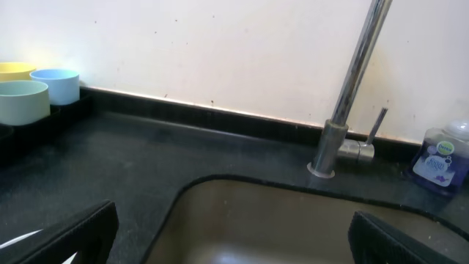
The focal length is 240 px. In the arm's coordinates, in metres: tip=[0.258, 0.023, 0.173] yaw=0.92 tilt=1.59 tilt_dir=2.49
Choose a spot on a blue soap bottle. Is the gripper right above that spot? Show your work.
Blue soap bottle: at (440, 158)
Where the gripper would land: below the picture
Gap right in the picture ≈ 0.343 m
Gap up in the picture ≈ 0.260 m
Picture right, in the arm's axes = (cos(yaw), sin(yaw)) = (cos(0.92), sin(0.92)) = (0.606, 0.796)
Picture up, in the arm's axes = (-sin(yaw), cos(yaw)) = (-0.796, 0.606)
Move = gap right · picture right + gap up · picture up = 0.343 · (0.606, 0.796) + 0.260 · (-0.796, 0.606) = (0.001, 0.431) m
Goal = tip + move = (0.258, 0.023) + (0.001, 0.431) = (0.259, 0.454) m
Distance to move = √(0.001² + 0.431²) = 0.431 m
Lined up (within 0.02 m)? 0.431 ≥ 0.02, so no
